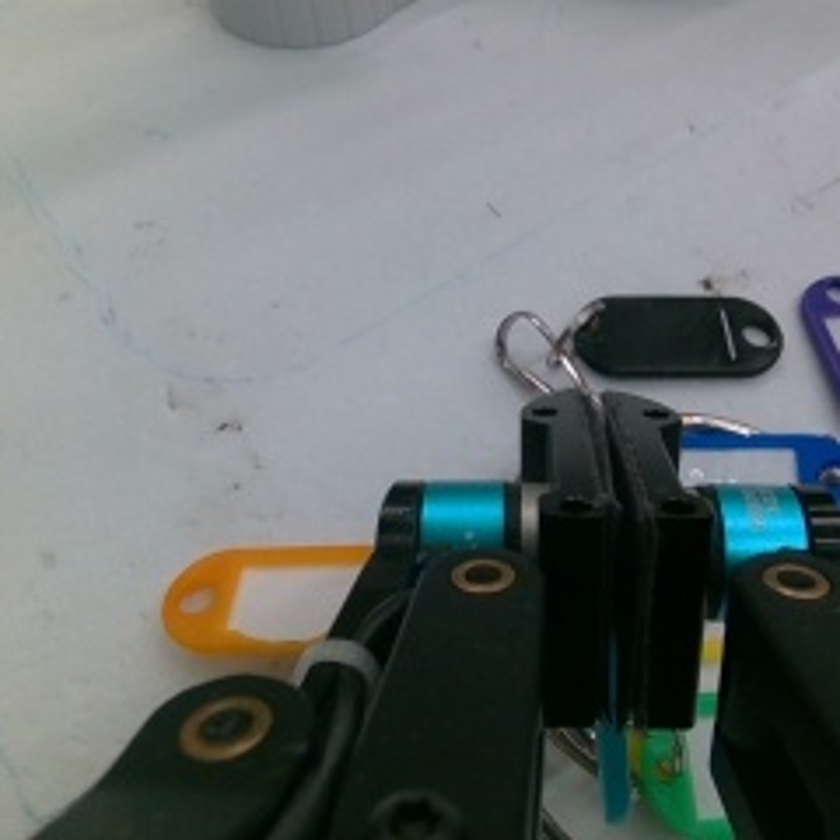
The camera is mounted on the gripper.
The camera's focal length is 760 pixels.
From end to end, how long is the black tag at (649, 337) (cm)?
4.8

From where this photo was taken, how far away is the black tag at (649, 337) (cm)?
17.3

